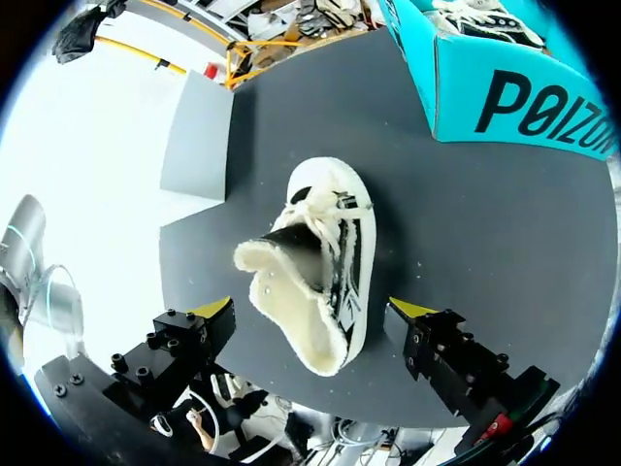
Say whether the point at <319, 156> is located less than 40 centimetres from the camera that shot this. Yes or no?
Yes
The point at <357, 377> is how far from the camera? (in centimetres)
Roughly 22.6 centimetres
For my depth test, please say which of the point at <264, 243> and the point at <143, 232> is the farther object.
The point at <143, 232>
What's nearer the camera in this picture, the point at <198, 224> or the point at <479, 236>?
The point at <479, 236>
